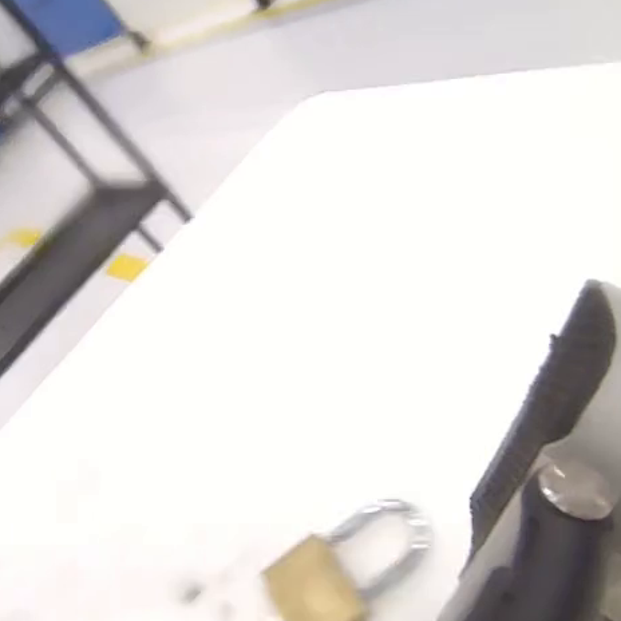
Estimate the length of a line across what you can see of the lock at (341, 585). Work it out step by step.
Physical size ≈ 4.4 cm
Opposite edges: (304, 538), (365, 616)
Apparent size = √((365 − 304)² + (616 − 538)²) = 99 px
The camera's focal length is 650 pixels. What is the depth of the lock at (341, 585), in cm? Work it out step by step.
Distance = focal length × physical size / apparent size = 650 × 4.4 / 99 = 28.9 cm
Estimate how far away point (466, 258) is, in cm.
37.5
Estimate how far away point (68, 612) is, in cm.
36.6
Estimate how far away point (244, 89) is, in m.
2.571
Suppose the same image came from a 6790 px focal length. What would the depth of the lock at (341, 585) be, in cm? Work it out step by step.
Distance = focal length × physical size / apparent size = 6790 × 4.4 / 99 = 301.8 cm
